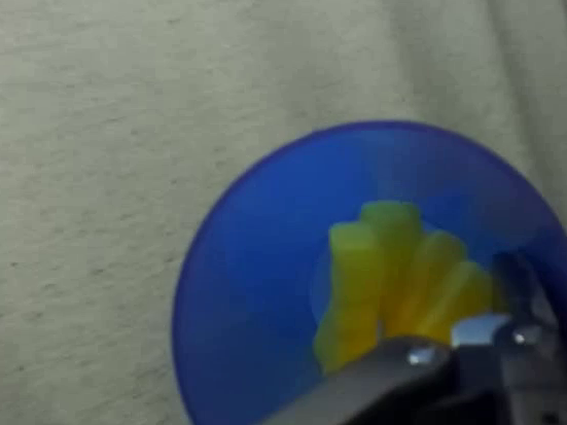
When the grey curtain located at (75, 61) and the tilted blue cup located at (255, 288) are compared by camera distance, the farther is the grey curtain.
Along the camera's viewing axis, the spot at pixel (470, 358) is twelve centimetres out.
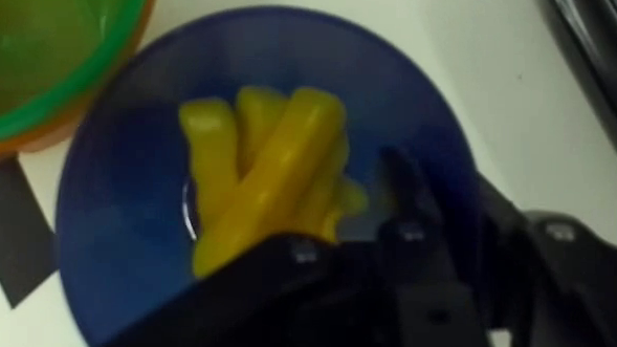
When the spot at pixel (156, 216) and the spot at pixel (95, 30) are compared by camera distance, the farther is the spot at pixel (95, 30).
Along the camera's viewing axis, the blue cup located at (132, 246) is sixteen centimetres out.
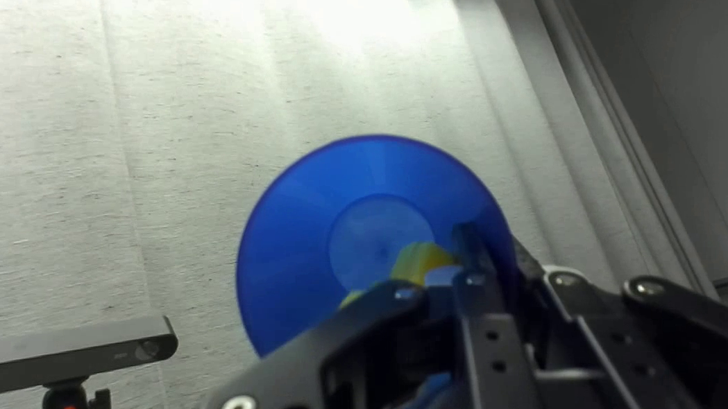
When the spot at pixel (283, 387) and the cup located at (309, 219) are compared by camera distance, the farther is the cup located at (309, 219).
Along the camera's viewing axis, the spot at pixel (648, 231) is two hundred eighteen centimetres out.
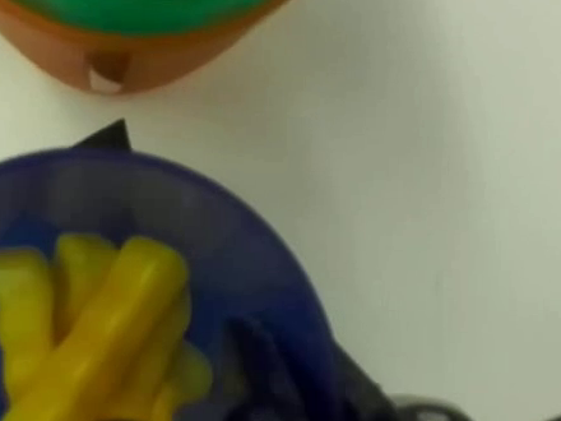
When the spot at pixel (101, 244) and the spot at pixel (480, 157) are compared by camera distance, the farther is the spot at pixel (480, 157).
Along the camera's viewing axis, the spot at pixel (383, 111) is twenty-three centimetres out.
